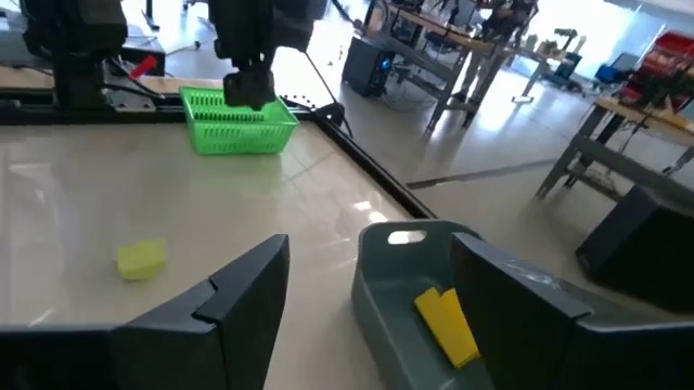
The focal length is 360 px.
Estimate the sideways and vertical offset of the yellow block seen at (x=445, y=319) from the gripper's line of sight.
[A] 8.6 centimeters right, 17.9 centimeters down
[B] 8.6 centimeters left, 17.9 centimeters down
[C] 8.6 centimeters right, 17.9 centimeters up
[D] 8.6 centimeters left, 17.9 centimeters up

A

How far off is the yellow block seen at (x=445, y=319) from whoever took this picture?
[A] 11.7 centimeters
[B] 16.7 centimeters
[C] 23.9 centimeters
[D] 34.1 centimeters

D

